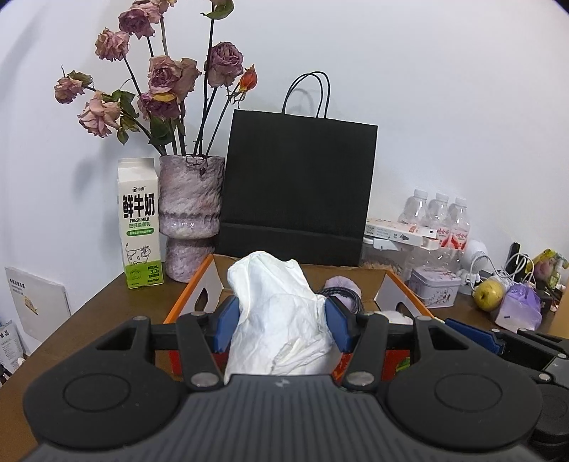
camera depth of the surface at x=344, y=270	463 mm
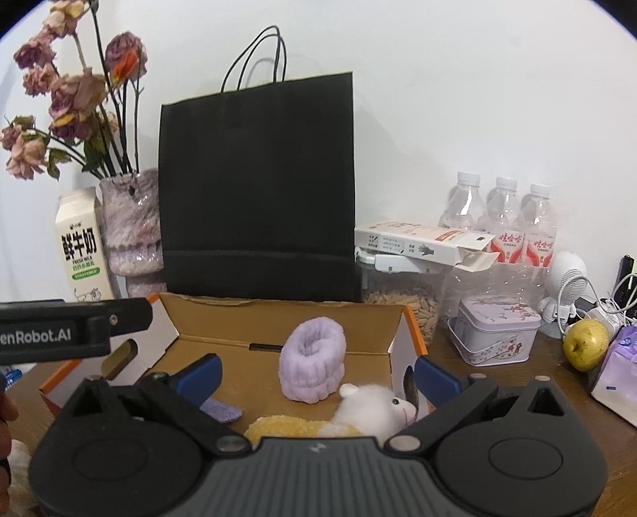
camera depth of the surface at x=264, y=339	366 mm
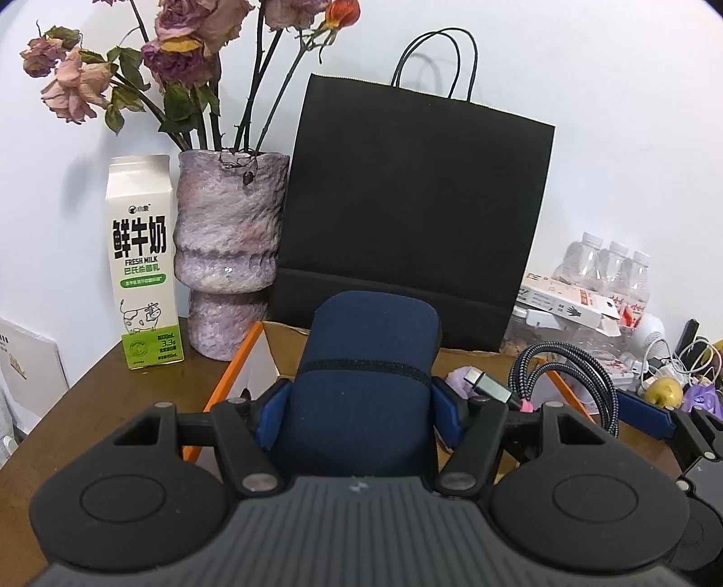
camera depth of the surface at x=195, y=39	175 mm
